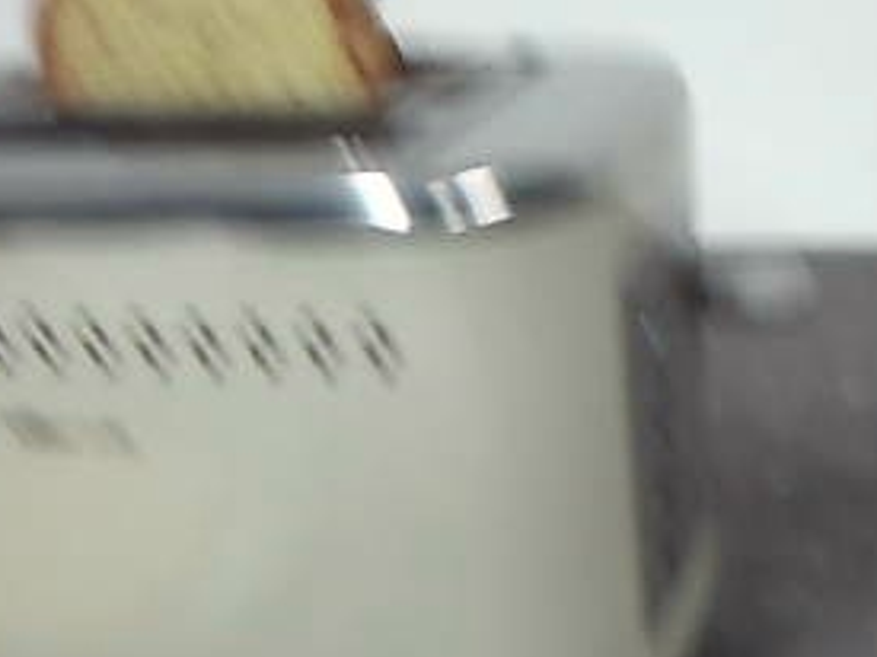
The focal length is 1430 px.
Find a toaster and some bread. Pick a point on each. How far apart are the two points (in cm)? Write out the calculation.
Toaster: pixel (224, 448), depth ≈ 33.6 cm
Bread: pixel (183, 11), depth ≈ 38.5 cm
Offset across the image ≈ 12.1 cm
Depth offset = 38.5 - 33.6 = 4.9 cm
Distance = sqrt(offset across the image^2 + depth offset^2) = sqrt(12.1^2 + 4.9^2) = 13.1 cm
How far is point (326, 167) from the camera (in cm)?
31.2
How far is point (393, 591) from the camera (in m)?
0.348
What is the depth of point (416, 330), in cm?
31.4
